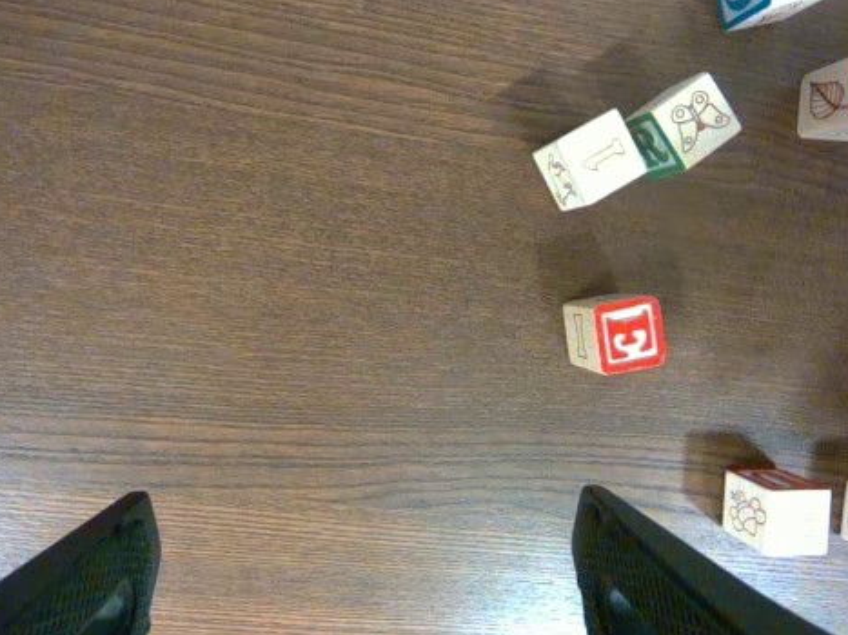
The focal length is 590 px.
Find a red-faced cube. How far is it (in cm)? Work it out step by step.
Location: (616, 345)
Opposite edges: (566, 341), (662, 328)
Size in the image = √((662 - 566)² + (341 - 328)²) = 97 px
Actual size ≈ 4.1 cm
Depth = focal length × actual size / size in the image = 590 × 4.1 / 97 = 24.9 cm
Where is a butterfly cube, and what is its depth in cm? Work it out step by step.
Location: (778, 503)
Opposite edges: (774, 556), (778, 469)
Size in the image = √((778 - 774)² + (556 - 469)²) = 87 px
Actual size ≈ 4.1 cm
Depth = focal length × actual size / size in the image = 590 × 4.1 / 87 = 27.8 cm
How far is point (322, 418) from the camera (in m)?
0.27
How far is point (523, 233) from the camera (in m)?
0.27
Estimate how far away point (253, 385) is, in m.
0.27
